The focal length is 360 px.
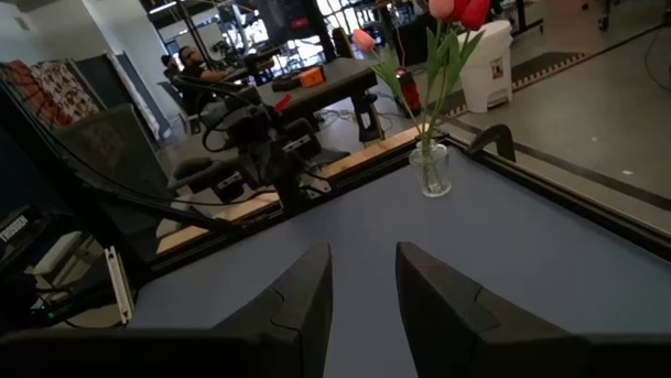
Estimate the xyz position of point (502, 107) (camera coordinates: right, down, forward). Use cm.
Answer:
(137.1, -66.8, 294.3)

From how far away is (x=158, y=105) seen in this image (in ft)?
17.897

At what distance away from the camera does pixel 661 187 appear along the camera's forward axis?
5.370 ft

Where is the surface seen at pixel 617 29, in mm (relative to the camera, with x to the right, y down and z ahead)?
(2750, -1560, 3508)

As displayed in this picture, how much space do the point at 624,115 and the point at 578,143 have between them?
40.6cm

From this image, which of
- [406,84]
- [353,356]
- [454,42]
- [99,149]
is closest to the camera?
[353,356]

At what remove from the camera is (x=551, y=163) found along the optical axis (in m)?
2.077

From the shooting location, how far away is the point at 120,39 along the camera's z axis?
5.006 m

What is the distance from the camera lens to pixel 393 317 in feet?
1.499

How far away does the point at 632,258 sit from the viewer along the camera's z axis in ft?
1.369

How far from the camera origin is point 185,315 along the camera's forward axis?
1.964 ft

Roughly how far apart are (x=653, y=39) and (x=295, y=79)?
11.497ft

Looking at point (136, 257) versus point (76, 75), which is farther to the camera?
point (76, 75)

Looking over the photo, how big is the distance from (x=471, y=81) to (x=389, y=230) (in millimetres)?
2660

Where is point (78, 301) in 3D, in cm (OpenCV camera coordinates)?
(-54.5, 23.8, 74.4)

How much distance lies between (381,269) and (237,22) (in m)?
4.653

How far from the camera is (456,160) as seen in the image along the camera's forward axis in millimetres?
748

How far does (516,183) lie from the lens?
2.008 feet

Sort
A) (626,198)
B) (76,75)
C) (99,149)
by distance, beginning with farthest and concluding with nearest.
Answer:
(76,75) → (626,198) → (99,149)

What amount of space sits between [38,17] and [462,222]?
6.056 m

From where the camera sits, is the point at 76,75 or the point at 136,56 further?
the point at 136,56

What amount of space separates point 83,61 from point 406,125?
171.50 inches

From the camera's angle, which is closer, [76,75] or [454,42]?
[454,42]
